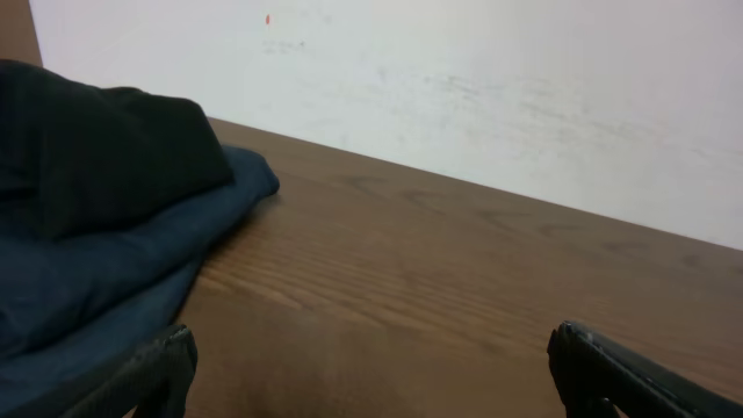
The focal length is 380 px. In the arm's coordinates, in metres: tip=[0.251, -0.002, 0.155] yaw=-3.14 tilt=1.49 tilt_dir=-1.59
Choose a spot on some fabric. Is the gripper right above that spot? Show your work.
Fabric: pixel (109, 150)
Where the gripper would land: below the image
Gap right in the image ≈ -0.173 m
Gap up in the image ≈ 0.177 m
Image right, in the arm's axes = (cos(yaw), sin(yaw)) = (cos(-3.14), sin(-3.14)) = (-1.000, -0.002)
Image up, in the arm's axes = (-sin(yaw), cos(yaw)) = (0.002, -1.000)
Move = gap right * image right + gap up * image up = -0.173 * (-1.000, -0.002) + 0.177 * (0.002, -1.000) = (0.173, -0.177) m
New position = tip + move = (0.251, -0.002) + (0.173, -0.177) = (0.424, -0.179) m
Length of the move = sqrt(0.173^2 + (-0.177)^2) = 0.248 m
Lined up (within 0.02 m)? 0.248 >= 0.02, so no
